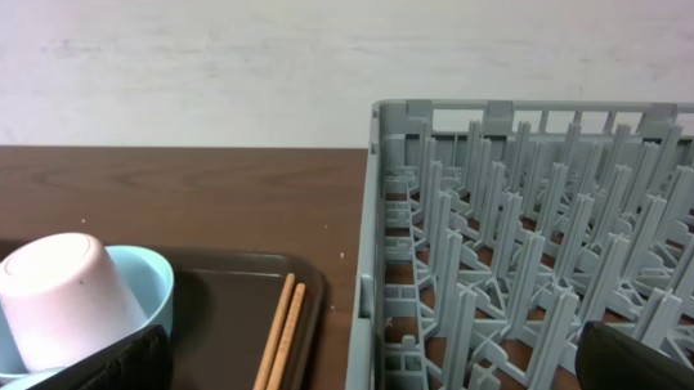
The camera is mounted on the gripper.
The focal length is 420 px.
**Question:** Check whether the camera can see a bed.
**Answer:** nope

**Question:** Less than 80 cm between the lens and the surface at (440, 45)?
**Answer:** yep

